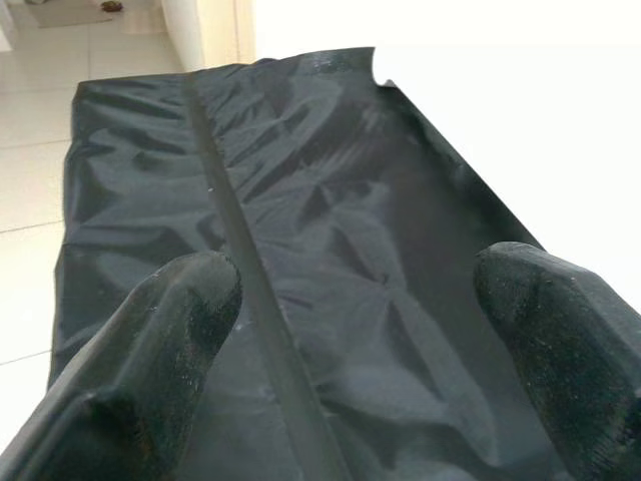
between the spot at (460,202) and the spot at (183,84) which is further from camera
[A] the spot at (460,202) [B] the spot at (183,84)
[B] the spot at (183,84)
Distance, the spot at (460,202) to the spot at (136,346)?
[A] 303 millimetres [B] 429 millimetres [C] 151 millimetres [D] 214 millimetres
[A] 303 millimetres
Give me the range from the camera to the spot at (205,327).
[A] 81 millimetres [B] 53 millimetres [C] 34 millimetres
[A] 81 millimetres
How far does the spot at (310,281) sit from the spot at (158,80)?
[A] 320 millimetres [B] 77 millimetres [C] 157 millimetres
[A] 320 millimetres
